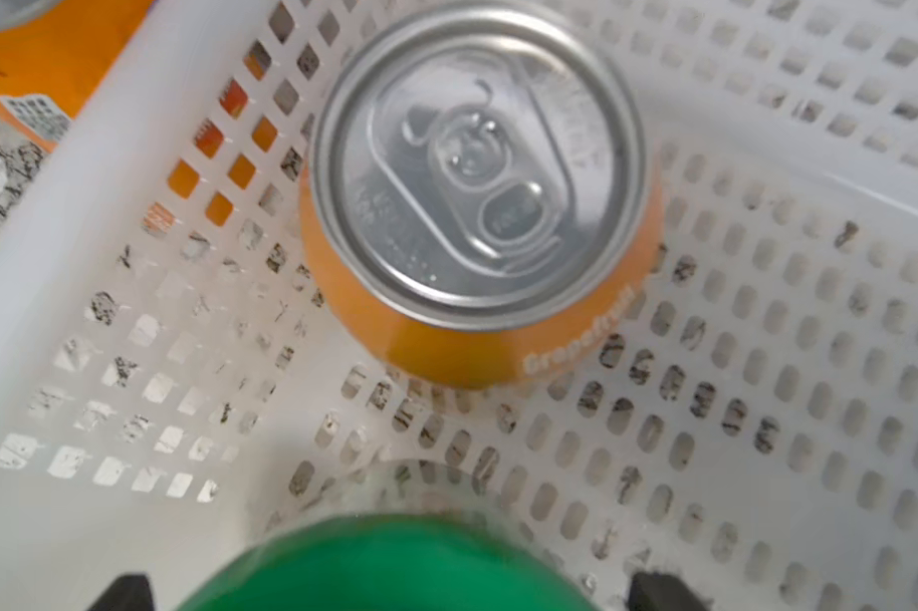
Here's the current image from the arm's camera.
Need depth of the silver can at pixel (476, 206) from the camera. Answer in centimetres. 11 cm
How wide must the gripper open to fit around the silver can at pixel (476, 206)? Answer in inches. 2 in
